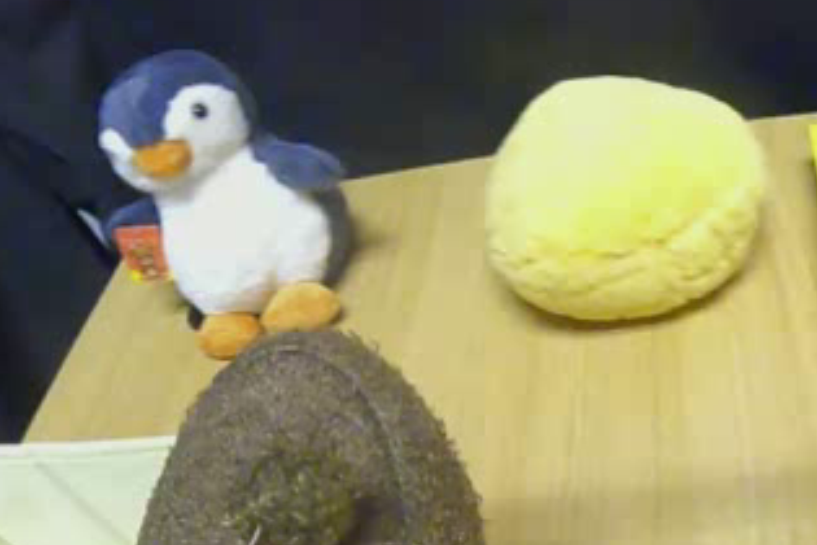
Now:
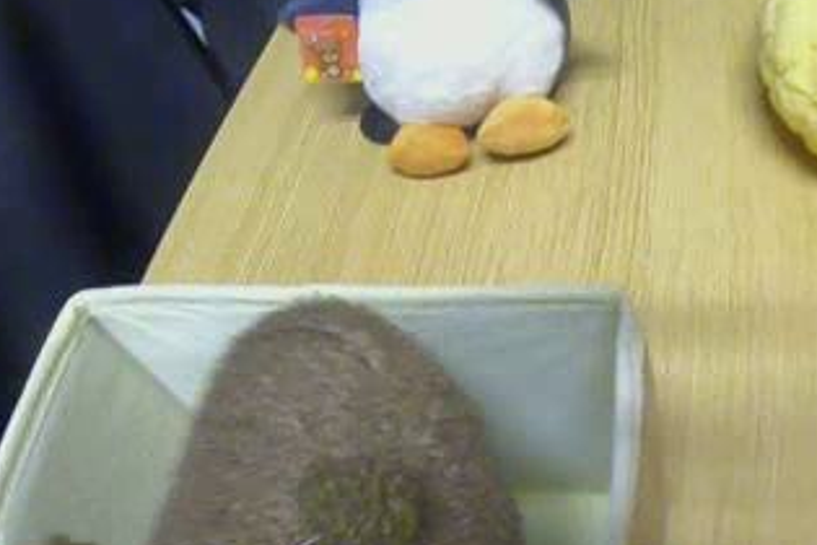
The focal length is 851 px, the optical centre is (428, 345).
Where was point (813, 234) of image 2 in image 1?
[534, 379]
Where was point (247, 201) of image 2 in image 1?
[97, 386]
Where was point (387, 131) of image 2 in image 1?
[199, 320]
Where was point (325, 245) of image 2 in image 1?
[149, 416]
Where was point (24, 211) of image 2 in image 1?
out of view
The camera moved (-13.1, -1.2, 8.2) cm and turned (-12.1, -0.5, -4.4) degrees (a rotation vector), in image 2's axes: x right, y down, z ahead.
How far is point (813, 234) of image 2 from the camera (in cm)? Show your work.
In image 1: (534, 379)
Lens distortion: too large to triangulate
Depth ~ 41.0 cm
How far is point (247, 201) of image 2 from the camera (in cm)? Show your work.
In image 1: (97, 386)
Lens distortion: too large to triangulate
Depth ~ 54.5 cm
